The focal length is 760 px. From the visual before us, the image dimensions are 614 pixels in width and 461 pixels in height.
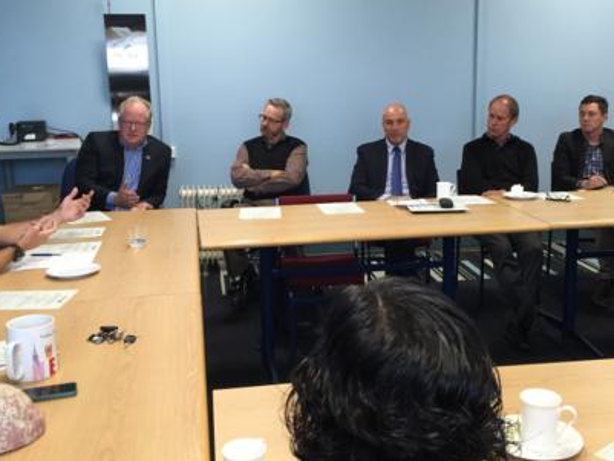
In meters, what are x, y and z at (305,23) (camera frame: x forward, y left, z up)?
(5.53, 0.01, 1.51)

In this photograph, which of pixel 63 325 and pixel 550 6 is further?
pixel 550 6

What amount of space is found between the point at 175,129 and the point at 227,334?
1.87 metres

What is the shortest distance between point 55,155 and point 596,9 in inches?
163

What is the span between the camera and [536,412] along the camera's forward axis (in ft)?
4.73

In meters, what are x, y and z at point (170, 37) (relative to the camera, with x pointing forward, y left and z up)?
(5.38, 0.96, 1.37)

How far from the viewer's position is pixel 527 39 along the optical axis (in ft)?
19.0

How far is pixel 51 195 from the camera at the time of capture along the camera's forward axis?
16.4 ft

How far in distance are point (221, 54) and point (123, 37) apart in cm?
69

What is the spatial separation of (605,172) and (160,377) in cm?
397

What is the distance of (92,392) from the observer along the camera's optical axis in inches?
67.9

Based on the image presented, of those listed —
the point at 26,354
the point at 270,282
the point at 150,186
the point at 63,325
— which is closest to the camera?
the point at 26,354

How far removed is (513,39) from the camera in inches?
227

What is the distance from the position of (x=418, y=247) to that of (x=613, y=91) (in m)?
2.56

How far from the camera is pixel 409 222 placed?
3528mm

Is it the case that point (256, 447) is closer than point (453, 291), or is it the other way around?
point (256, 447)

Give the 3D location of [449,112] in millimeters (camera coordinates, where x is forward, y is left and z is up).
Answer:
(5852, -1098, 909)

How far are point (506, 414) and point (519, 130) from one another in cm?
462

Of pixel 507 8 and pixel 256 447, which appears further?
pixel 507 8

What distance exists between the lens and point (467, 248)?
19.9ft

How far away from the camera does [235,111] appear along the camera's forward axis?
5.57m

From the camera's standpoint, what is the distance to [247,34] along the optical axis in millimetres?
5469

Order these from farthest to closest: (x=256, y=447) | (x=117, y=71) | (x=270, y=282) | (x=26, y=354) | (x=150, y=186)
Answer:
1. (x=117, y=71)
2. (x=150, y=186)
3. (x=270, y=282)
4. (x=26, y=354)
5. (x=256, y=447)
